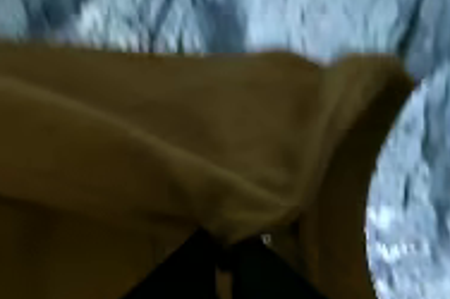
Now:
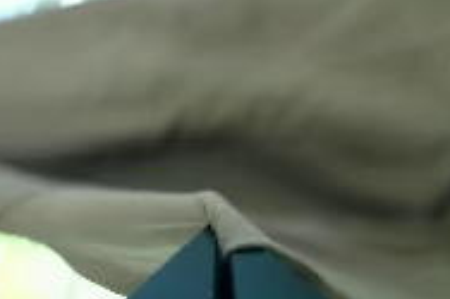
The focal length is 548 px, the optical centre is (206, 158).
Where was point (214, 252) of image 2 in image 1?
on the gripper
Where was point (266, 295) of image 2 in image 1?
on the gripper
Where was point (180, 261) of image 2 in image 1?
on the gripper
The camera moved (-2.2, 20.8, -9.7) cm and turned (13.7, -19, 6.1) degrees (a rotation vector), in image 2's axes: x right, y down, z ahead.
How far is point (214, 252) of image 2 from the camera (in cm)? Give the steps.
Same point in image 1: it moves with the camera, so can't triangulate
Depth by eye ≈ 13.8 cm
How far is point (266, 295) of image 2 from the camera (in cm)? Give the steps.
Same point in image 1: it moves with the camera, so can't triangulate
Depth by eye ≈ 11.4 cm
